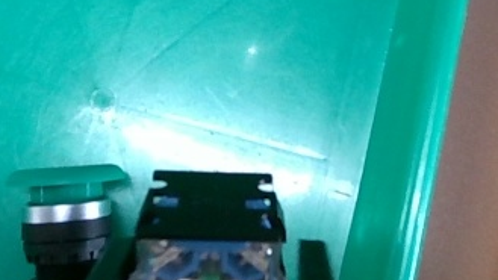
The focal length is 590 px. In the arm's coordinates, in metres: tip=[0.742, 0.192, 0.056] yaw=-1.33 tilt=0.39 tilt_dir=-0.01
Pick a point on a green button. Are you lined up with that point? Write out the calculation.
Green button: pixel (211, 227)
Spot straight below the gripper: (221, 274)
Gap right in the picture ≈ -0.003 m
Gap up in the picture ≈ 0.013 m
Picture right, in the arm's axes = (cos(yaw), sin(yaw)) = (cos(-1.33), sin(-1.33)) = (0.238, -0.971)
Picture up, in the arm's axes = (-sin(yaw), cos(yaw)) = (0.971, 0.238)
Move = gap right · picture right + gap up · picture up = -0.003 · (0.238, -0.971) + 0.013 · (0.971, 0.238) = (0.012, 0.006) m
Target = tip + move = (0.742, 0.192) + (0.012, 0.006) = (0.754, 0.198) m
Length of the move = √(0.012² + 0.006²) = 0.013 m
Lined up (within 0.02 m)? 0.013 < 0.02, so yes
